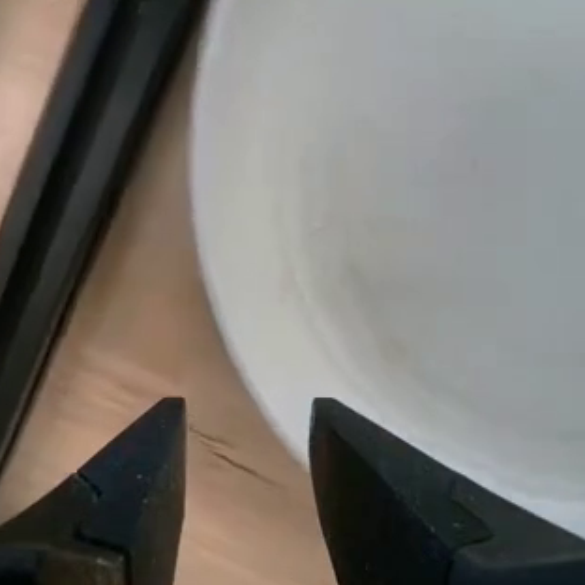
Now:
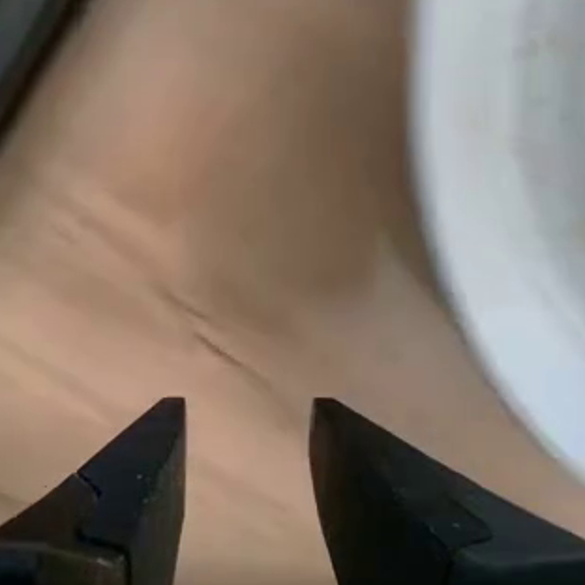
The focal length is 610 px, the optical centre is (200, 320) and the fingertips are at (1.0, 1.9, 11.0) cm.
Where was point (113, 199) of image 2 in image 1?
[140, 369]
